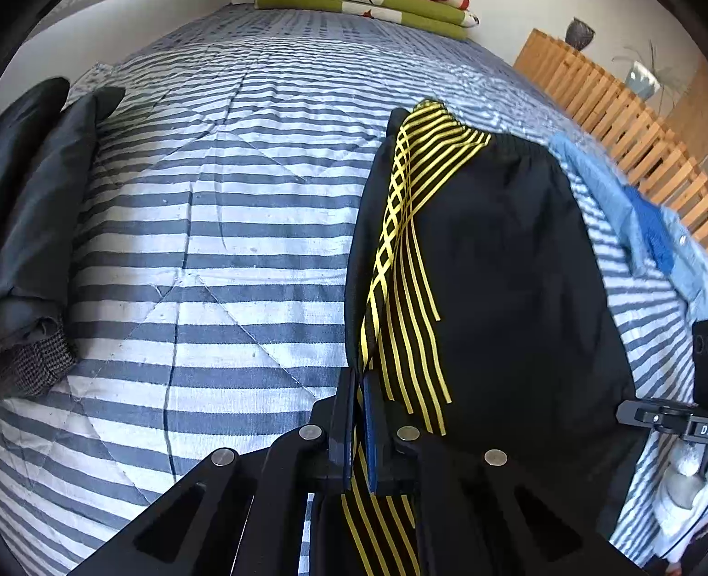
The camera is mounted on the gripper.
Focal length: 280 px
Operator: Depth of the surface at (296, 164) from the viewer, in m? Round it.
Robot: 0.18
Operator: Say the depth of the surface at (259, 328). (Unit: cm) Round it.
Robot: 12
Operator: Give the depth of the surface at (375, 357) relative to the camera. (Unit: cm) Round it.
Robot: 12
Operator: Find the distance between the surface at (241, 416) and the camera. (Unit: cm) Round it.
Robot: 10
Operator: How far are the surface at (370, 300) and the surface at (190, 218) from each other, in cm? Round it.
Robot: 11
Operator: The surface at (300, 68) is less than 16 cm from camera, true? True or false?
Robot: False
